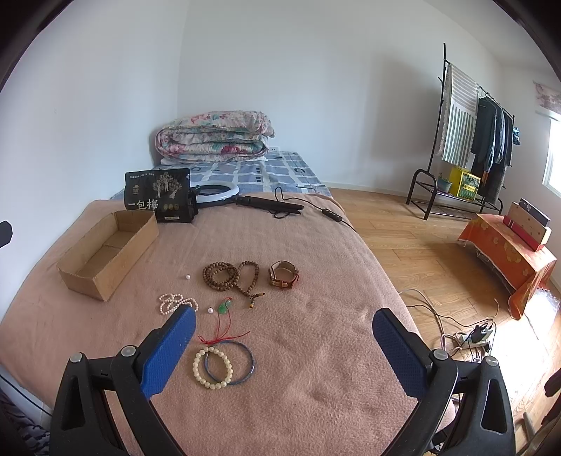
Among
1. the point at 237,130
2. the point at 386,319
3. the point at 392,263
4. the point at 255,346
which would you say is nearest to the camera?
the point at 386,319

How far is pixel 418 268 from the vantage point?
101.0 centimetres

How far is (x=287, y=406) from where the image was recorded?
21.5 centimetres

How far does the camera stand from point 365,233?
128.5cm

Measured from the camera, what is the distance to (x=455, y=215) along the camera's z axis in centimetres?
175.4

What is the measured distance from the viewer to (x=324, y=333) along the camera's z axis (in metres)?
0.313

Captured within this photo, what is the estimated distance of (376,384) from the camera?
0.236 metres

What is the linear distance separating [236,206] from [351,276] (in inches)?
16.66

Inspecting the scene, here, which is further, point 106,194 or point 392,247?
point 392,247

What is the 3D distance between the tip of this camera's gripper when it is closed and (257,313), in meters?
0.228

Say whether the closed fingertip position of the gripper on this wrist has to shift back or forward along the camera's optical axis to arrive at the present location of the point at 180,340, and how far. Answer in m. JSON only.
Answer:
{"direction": "back", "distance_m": 0.042}

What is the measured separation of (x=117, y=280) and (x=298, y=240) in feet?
1.397

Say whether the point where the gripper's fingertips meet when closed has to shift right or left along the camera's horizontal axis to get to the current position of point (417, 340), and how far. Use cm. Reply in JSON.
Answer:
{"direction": "right", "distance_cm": 5.7}

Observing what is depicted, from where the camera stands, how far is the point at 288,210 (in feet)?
2.132

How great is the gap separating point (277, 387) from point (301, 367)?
0.149ft

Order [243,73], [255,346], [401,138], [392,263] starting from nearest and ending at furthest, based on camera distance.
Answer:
[255,346] < [392,263] < [243,73] < [401,138]

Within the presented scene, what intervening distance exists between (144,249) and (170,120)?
54.84 inches

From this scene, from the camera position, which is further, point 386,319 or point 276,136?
point 276,136

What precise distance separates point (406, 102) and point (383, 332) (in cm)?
224.2

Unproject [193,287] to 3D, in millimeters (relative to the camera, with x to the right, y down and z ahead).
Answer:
(-164, 81, 371)

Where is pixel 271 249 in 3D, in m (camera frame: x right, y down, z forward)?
(-0.024, 0.012, 0.492)

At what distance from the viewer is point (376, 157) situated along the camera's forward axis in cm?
178.9

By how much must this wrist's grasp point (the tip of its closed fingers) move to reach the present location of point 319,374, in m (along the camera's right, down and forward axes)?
(0.051, 0.145, 0.128)

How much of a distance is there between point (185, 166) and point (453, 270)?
5.710 feet

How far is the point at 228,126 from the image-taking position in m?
1.105

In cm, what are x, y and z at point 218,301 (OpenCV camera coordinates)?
(-11.0, 9.9, 35.4)
